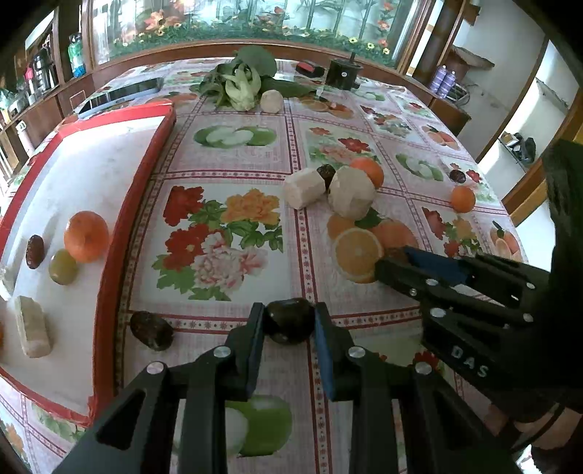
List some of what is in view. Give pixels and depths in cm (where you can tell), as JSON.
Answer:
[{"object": "pale peeled chunk", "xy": [32, 326]}, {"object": "green fruit", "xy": [63, 267]}, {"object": "fruit-print tablecloth", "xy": [233, 153], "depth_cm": 19.2}, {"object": "tangerine", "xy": [86, 236]}, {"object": "red-rimmed white tray", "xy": [124, 226], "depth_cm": 11.5}, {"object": "date", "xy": [35, 252]}]

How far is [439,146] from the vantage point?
30.1 centimetres

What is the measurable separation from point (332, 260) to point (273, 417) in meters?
0.11

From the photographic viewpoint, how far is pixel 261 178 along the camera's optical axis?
0.18m

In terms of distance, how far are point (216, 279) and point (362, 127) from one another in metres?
0.28

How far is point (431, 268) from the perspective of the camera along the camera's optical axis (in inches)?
5.29

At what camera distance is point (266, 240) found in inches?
6.05

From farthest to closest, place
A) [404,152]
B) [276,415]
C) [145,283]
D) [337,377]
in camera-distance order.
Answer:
[404,152] → [145,283] → [276,415] → [337,377]

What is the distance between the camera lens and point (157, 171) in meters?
0.17

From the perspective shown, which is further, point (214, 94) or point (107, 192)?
point (214, 94)

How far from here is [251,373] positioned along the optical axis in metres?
0.07

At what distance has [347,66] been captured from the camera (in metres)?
0.31

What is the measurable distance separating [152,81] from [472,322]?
1.704 feet

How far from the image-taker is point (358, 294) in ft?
0.48

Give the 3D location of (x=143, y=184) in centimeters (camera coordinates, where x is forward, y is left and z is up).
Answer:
(14.2, 11.2, 5.1)

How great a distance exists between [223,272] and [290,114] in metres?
0.23

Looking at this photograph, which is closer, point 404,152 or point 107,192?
point 107,192

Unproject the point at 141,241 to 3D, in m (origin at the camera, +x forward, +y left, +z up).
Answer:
(0.135, 0.105, 0.007)
